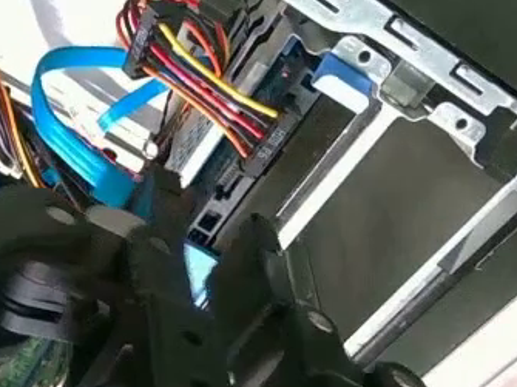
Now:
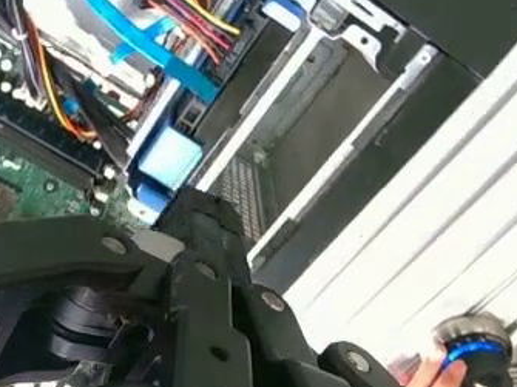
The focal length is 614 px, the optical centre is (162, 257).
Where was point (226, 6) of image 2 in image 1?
[256, 77]
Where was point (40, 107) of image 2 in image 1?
[17, 175]
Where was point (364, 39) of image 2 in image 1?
[462, 121]
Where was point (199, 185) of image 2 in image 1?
hidden
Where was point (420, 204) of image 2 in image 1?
hidden
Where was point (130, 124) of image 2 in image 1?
hidden
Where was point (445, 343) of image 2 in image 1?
out of view
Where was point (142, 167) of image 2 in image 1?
hidden
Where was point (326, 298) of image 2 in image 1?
hidden
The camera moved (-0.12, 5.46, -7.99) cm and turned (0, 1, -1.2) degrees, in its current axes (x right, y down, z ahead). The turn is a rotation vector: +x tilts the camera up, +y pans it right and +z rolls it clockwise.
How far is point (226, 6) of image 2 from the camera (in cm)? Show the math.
In image 1: (256, 77)
Lens distortion: small
Without the rotation = (256, 77) rotated by (0, -1, 1.2) degrees = (249, 79)
Parallax in y = 79 - 6 = 73 px
Pixels from centre = 79 - 257 = -178 px
Depth = (focal length × move down - pixels from centre × move ahead) / parallax = (614 × 5.46 - (-178) × (-7.99)) / 73 = (3352.44 - 1422.22) / 73 = 1930.22 / 73 = 26.4 cm
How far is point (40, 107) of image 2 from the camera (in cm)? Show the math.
In image 1: (17, 175)
Lens distortion: small
Without the rotation = (17, 175) rotated by (0, -1, 1.2) degrees = (7, 172)
Parallax in y = 172 - 107 = 65 px
Pixels from centre = 172 - 257 = -85 px
Depth = (focal length × move down - pixels from centre × move ahead) / parallax = (614 × 5.46 - (-85) × (-7.99)) / 65 = (3352.44 - 679.15) / 65 = 2673.29 / 65 = 41.1 cm
